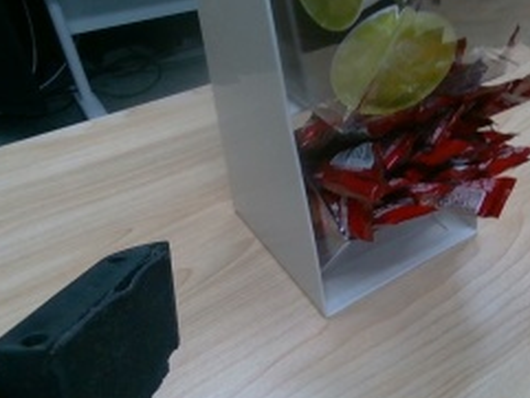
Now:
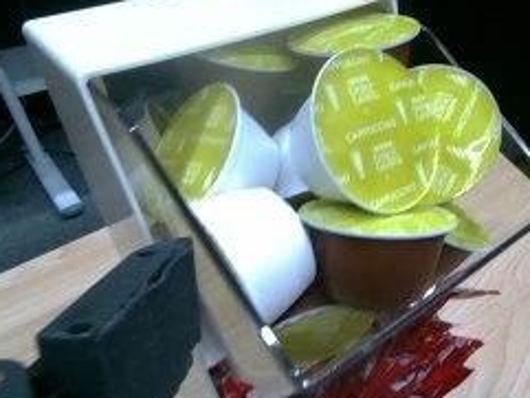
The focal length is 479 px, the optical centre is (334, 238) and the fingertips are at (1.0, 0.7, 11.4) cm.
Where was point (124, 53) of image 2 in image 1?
out of view
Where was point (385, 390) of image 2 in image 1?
[450, 165]
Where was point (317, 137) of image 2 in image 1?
out of view
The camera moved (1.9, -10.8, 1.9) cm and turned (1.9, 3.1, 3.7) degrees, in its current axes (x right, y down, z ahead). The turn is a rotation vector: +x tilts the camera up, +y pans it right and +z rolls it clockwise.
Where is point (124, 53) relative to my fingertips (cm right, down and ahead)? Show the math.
In image 1: out of view, so can't triangulate
Depth by eye ≈ 15.5 cm
Right of the camera = (x - centre x) * depth / focal length = (124 - 334) * 15.5 / 479 = -6.8 cm
Down from the camera = (y - centre y) * depth / focal length = (53 - 238) * 15.5 / 479 = -6.0 cm
From the fingertips = (right, down, depth) - fingertips = (-6.8, -6.0, 15.5) - (1.0, 0.7, 11.4) = (-7.8, -6.7, 4.1) cm
Is that point where the fingertips would close? no
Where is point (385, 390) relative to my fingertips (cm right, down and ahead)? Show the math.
In image 1: (450, 165)
Lens distortion: small
Corrected for the turn = (450, 165) rotated by (-1.9, -3.1, -3.7) degrees = (418, 176)
Parallax in y = 176 - 390 = -214 px
Pixels from centre = 176 - 238 = -62 px
Depth = (focal length * move down - pixels from centre * move ahead) / parallax = (479 * (-10.8) - (-62) * 1.9) / (-214) = (-5173.2 - (-117.8)) / (-214) = -5055.4 / (-214) = 23.6 cm
Right of the camera = (x - centre x) * depth / focal length = (385 - 334) * 23.6 / 479 = 2.5 cm
Down from the camera = (y - centre y) * depth / focal length = (390 - 238) * 23.6 / 479 = 7.5 cm
From the fingertips = (right, down, depth) - fingertips = (2.5, 7.5, 23.6) - (1.0, 0.7, 11.4) = (1.5, 6.8, 12.2) cm
Is that point where the fingertips would close? no
